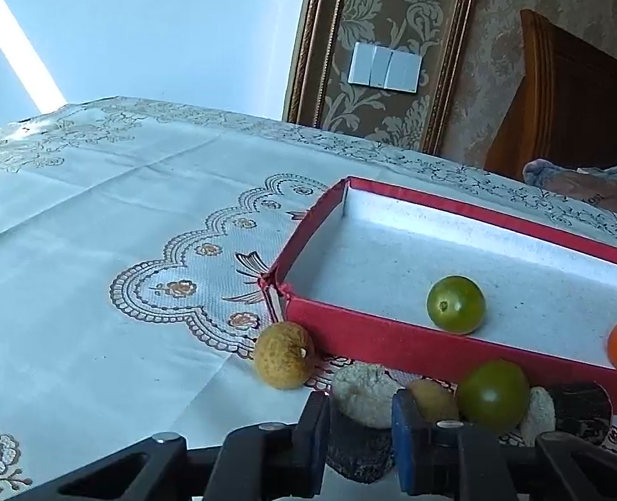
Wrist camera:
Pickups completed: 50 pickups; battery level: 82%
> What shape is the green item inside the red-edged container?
It is round, like a small ball.
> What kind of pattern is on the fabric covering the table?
It has a floral pattern with scalloped, lace-like borders.
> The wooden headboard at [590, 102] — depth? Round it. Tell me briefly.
Roughly 126 centimetres.
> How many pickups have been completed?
50 pickups
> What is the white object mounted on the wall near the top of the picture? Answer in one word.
Switch
